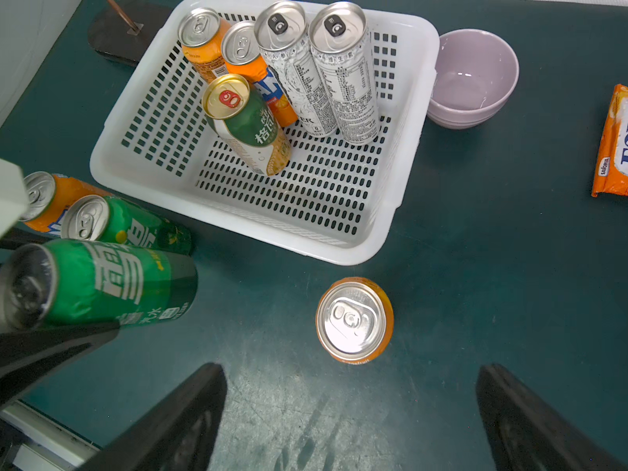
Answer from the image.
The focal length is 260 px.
Would you need to slide right to line up with the white basket @ column 320, row 210? Reply YES or NO.
Answer: NO
Which side would I find the pale purple cup @ column 477, row 62 on relative to my fingers, left or right?
Answer: Right
How far away is the green can @ column 61, row 282 from the hand's fingertips?
Answer: ~19.7 centimetres
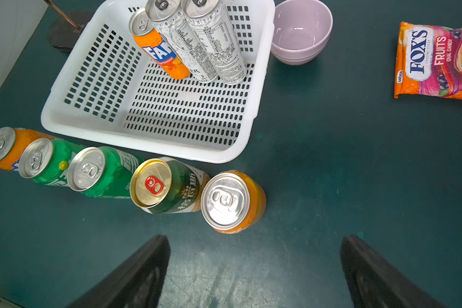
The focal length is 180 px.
Would you need to slide right to line up with the orange can @ column 153, row 45? Reply YES or NO.
Answer: NO
Which side would I find the silver can @ column 203, row 8 on relative to my fingers, left or right?
Answer: Left
How far away is the green can @ column 48, row 155 from the hand's fingertips?
Answer: ~33.0 centimetres
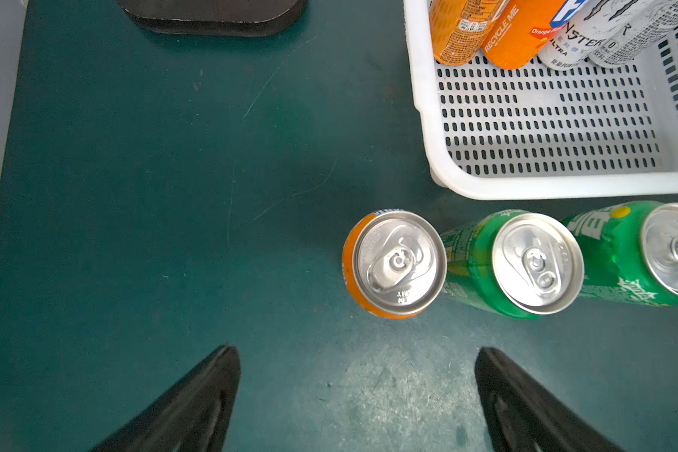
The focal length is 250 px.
Would you need to slide right to line up with the white basket @ column 533, row 132? Reply YES or NO.
Answer: YES
Which side would I find the green can @ column 651, row 245 on relative to my fingers, left or right?
Answer: Right
